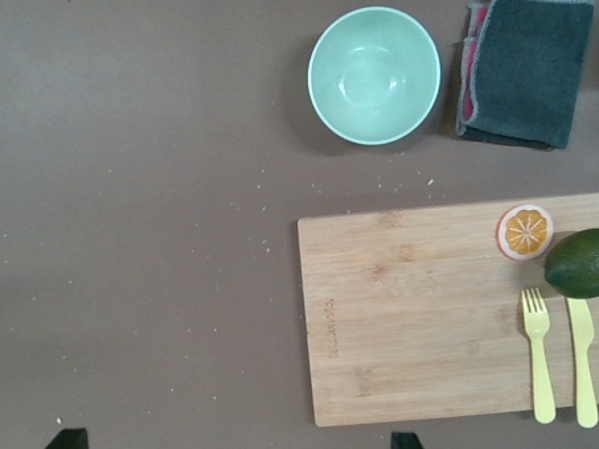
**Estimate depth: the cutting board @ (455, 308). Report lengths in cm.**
54.7 cm

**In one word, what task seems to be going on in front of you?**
Cleaning

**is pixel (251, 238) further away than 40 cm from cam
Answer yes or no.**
yes

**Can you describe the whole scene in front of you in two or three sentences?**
I'm looking down at a grey-brown surface with small pale crumbs scattered over it. On the right is a wooden cutting board with a citrus slice, a dark green fruit, and a pale yellow fork and knife that stick out past its lower edge. Above the board are a mint-green bowl and a folded dark teal cloth with a pink one beneath it.

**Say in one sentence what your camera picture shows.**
A grey-brown tabletop scattered with pale crumbs holds a wooden board with some items on it, a light green bowl and folded cloths.

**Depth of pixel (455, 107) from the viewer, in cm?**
53.1 cm

